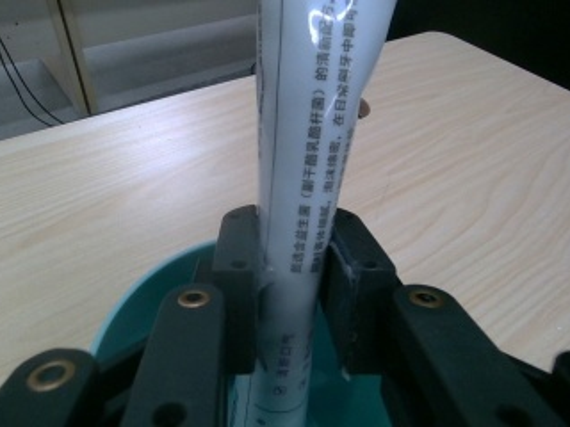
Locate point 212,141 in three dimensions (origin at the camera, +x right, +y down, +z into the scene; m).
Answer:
(-0.060, -0.059, 0.313)

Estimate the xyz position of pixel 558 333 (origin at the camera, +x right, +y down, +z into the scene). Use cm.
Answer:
(15.4, 6.8, 23.2)

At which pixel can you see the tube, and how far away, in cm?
(301, 178), 8.1 cm

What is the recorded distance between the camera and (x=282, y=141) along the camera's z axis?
80 millimetres

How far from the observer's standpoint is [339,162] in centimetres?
8.1

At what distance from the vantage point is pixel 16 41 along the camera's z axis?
3.638 feet

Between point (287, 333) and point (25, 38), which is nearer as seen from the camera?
point (287, 333)

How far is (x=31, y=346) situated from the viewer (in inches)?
7.18

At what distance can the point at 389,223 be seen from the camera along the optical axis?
0.276m

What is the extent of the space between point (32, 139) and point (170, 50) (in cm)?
173.4

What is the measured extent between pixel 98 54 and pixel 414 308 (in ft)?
6.605

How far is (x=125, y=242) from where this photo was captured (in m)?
0.233

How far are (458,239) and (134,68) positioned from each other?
68.65 inches

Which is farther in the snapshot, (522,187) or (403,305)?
(522,187)

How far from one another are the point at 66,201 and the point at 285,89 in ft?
0.742

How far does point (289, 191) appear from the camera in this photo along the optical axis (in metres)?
0.082

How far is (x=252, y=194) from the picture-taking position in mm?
278

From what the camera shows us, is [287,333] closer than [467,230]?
Yes
